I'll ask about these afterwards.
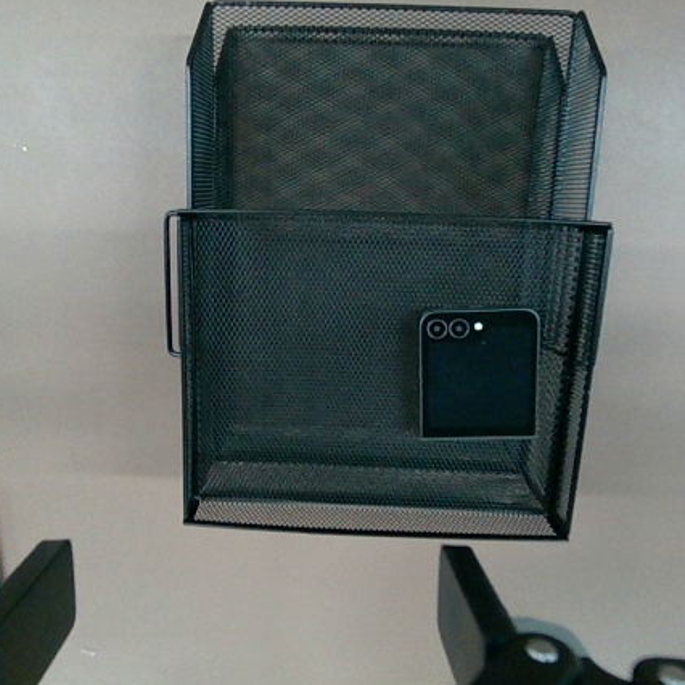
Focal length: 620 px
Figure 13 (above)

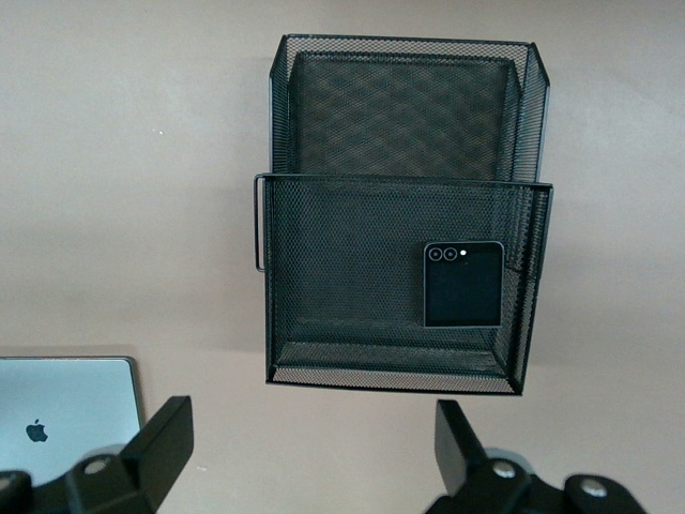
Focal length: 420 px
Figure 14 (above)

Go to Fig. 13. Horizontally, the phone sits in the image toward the right.
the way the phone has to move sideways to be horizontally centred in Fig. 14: left.
